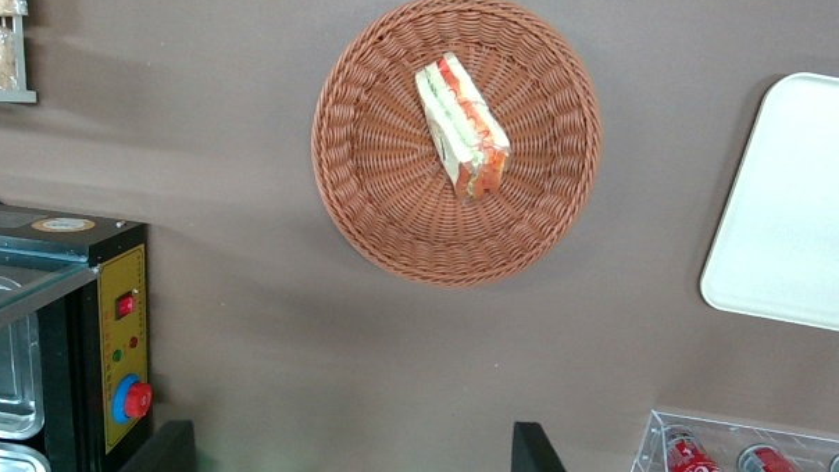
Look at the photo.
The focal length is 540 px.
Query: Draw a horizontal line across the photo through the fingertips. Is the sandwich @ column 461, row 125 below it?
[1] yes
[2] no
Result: [2]
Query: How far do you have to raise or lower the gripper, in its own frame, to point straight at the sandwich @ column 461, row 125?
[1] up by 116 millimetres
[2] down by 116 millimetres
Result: [1]
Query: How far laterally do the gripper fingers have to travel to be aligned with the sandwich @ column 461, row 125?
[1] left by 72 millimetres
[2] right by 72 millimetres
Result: [2]
